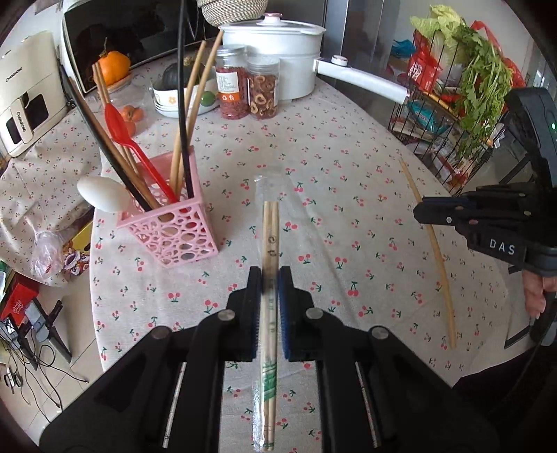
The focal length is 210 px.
Q1. Can you tell me which is farther away, the surface at (369, 76) or the surface at (205, 222)?
A1. My answer is the surface at (369, 76).

Q2. Is the surface at (379, 302) nearer the camera than the surface at (256, 277), or is it the reverse?
A2. The surface at (256, 277), it seems.

Q3. closest to cam between the surface at (228, 332) and the surface at (288, 89)?
A3. Going with the surface at (228, 332).

Q4. How far apart, point to point, are the surface at (240, 227) and the surface at (256, 277)? Give it in mm.
A4. I'd say 152 mm.

Q5. how far away is the surface at (240, 227) from the camera in this shot
Give it in mm.
A5. I'd estimate 254 mm.

Q6. Estimate the real-world distance between the surface at (288, 89) and the surface at (379, 302). Give it in mm.
A6. Around 413 mm.

